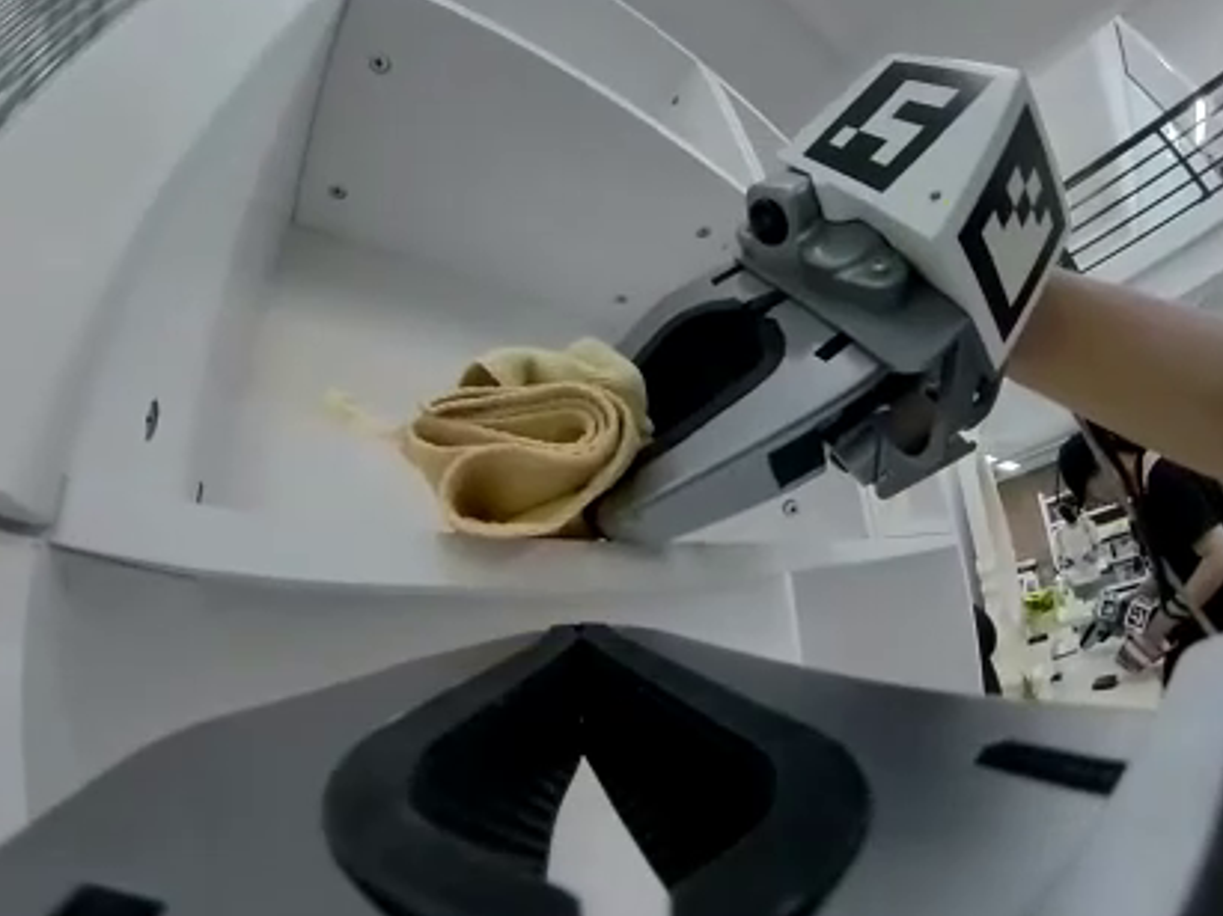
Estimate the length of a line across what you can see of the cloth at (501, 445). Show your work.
Real size ≈ 7.3 cm
Edge pixels: (404, 456), (647, 430)
Size in pixels = √((647 - 404)² + (456 - 430)²) = 244 px
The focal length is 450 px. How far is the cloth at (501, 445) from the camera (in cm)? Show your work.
Distance from the camera = focal length × real size / size in pixels = 450 × 7.3 / 244 = 13.5 cm
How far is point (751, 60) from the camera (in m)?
3.144
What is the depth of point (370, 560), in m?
0.105
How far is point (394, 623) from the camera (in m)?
0.312
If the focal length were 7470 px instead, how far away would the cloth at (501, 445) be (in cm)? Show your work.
Distance from the camera = focal length × real size / size in pixels = 7470 × 7.3 / 244 = 223.5 cm
